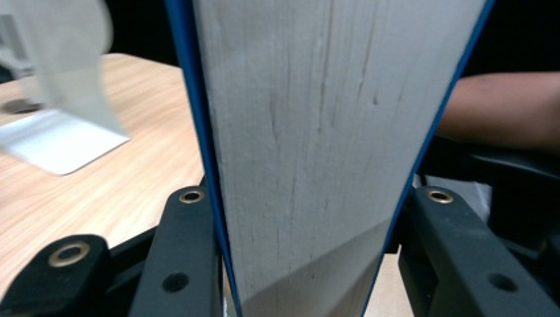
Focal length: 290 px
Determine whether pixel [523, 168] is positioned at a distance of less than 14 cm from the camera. Nope.
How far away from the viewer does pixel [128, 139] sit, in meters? 0.349 m.
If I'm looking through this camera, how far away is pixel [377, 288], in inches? 9.0 in.
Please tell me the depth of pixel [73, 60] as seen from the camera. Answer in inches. 12.6 in.
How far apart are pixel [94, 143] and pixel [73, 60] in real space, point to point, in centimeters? 9.5 cm.
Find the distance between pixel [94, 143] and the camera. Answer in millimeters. 333 mm.
